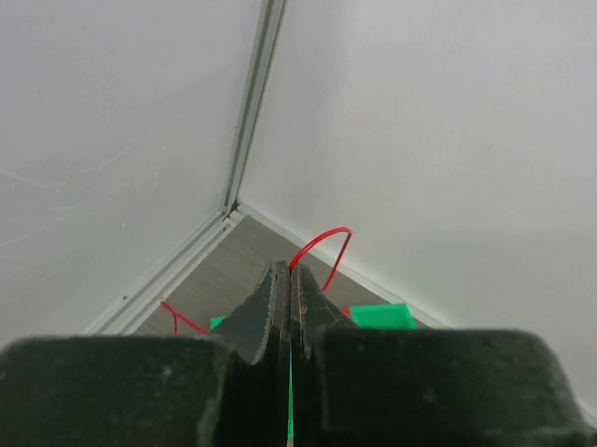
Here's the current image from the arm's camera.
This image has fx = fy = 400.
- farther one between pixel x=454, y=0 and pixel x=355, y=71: Pixel x=355, y=71.
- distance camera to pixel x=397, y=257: 80 centimetres.
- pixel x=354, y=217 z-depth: 80 centimetres.
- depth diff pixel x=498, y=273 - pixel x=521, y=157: 13 centimetres.
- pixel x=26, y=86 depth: 33 centimetres.
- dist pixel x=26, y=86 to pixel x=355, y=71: 45 centimetres.
